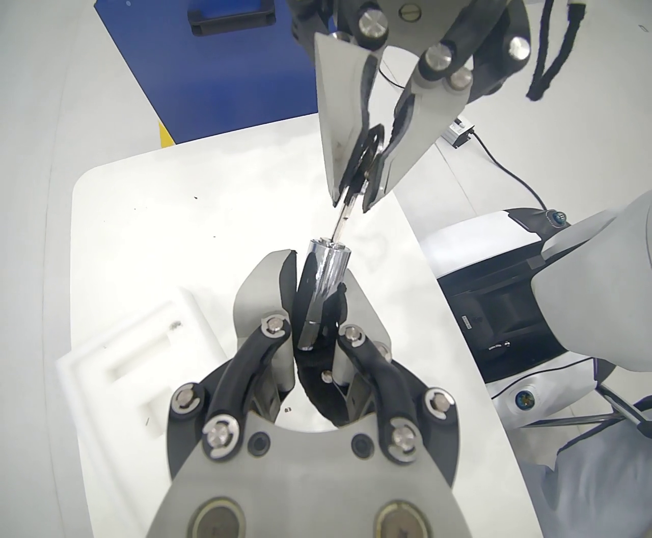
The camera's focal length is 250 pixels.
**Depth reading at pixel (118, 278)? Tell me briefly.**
Pixel (118, 278) sits about 15.7 inches away.

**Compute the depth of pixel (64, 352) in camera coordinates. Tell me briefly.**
It's roughly 35.7 inches from the lens.

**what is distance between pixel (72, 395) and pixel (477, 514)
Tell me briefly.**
22.5 inches or so.

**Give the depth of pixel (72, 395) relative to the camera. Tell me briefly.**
Roughly 12.0 inches from the viewpoint.

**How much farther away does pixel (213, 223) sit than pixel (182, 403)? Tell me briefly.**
14.4 inches.

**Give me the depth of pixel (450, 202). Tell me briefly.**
Looks like 46.3 inches.

